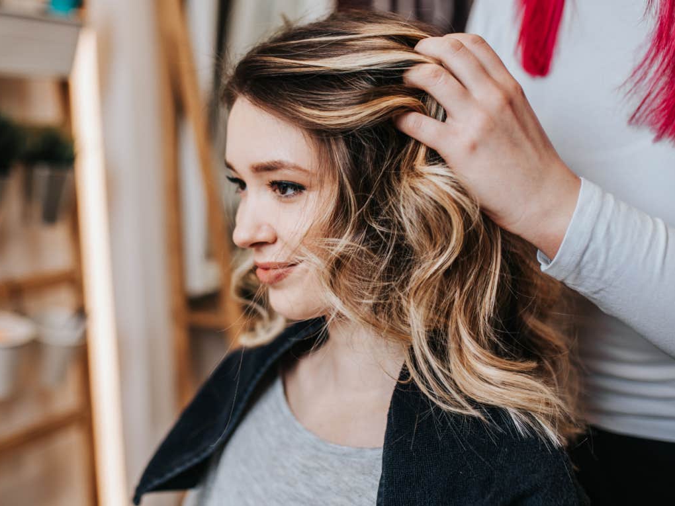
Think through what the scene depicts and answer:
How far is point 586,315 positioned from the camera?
75 centimetres

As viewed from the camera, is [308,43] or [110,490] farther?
[110,490]

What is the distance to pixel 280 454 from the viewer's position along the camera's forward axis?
0.78m

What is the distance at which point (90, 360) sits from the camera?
1692 mm

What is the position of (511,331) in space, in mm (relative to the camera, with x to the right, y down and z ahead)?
(196, 88, 708)

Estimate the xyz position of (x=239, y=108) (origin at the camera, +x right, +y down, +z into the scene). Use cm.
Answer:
(-11, -16, 70)

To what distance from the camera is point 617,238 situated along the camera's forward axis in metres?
0.51

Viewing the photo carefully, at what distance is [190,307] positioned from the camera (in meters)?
2.01

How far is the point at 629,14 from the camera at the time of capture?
0.67 metres

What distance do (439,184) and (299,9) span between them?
1159 millimetres

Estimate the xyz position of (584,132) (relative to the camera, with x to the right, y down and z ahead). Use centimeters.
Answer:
(27, -13, 69)

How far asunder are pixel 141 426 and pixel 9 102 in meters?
0.91

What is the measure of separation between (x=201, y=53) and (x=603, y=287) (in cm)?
139

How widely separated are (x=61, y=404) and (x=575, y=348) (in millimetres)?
1527

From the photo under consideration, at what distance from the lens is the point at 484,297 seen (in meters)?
0.68

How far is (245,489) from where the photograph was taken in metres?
0.80

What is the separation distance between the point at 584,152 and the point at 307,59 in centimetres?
32

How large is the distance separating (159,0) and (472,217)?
1353mm

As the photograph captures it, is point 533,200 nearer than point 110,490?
Yes

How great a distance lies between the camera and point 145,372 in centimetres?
170

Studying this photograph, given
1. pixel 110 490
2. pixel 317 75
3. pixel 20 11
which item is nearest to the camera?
pixel 317 75

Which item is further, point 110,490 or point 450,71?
point 110,490

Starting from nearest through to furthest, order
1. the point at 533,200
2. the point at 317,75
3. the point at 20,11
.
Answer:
the point at 533,200 → the point at 317,75 → the point at 20,11
